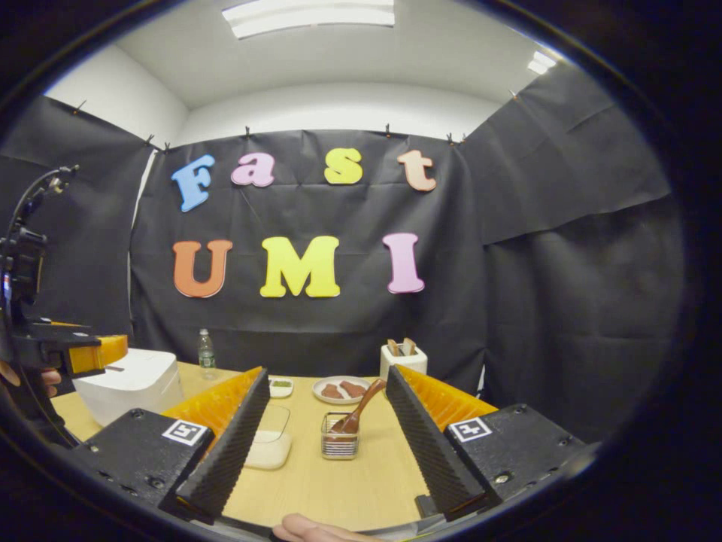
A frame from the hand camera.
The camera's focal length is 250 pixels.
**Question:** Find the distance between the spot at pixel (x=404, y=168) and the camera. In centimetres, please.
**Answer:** Its depth is about 124.8 centimeters.

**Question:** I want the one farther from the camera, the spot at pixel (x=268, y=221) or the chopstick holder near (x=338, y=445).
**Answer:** The spot at pixel (x=268, y=221) is farther.

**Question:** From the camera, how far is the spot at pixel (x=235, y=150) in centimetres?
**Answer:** Somewhere near 109.8 centimeters.

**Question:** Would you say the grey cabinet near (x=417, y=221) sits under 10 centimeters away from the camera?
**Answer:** There isn't a grey cabinet in this view.

